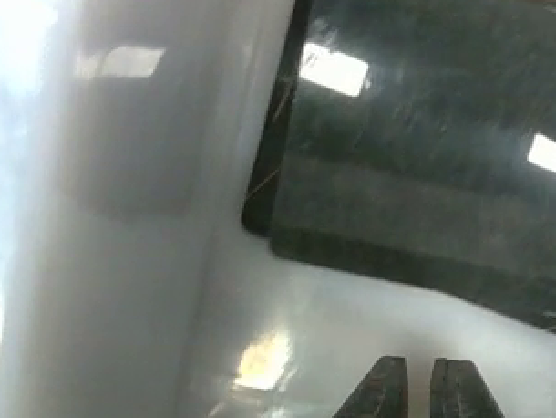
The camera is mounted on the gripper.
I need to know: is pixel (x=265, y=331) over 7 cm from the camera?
yes
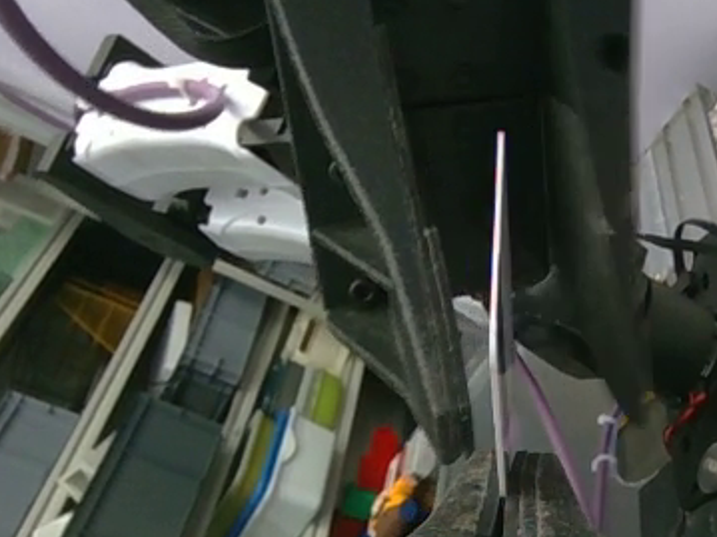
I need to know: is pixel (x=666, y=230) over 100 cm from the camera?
no
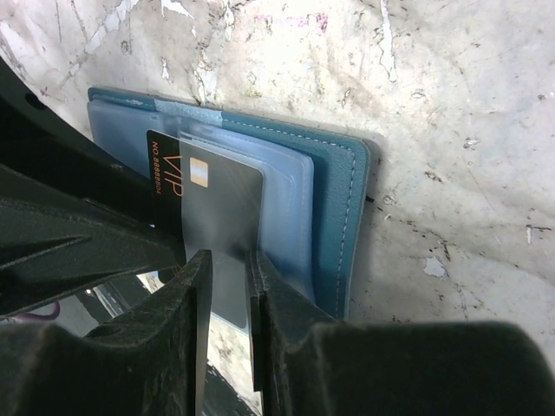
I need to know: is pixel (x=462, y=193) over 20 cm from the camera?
no
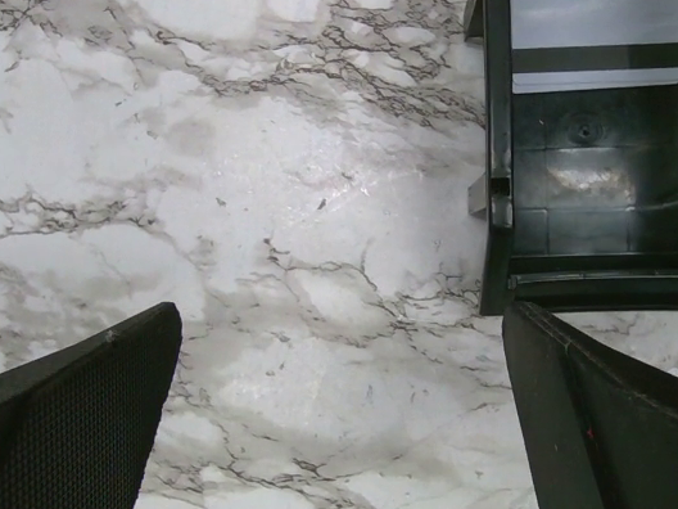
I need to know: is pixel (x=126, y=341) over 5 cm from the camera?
yes
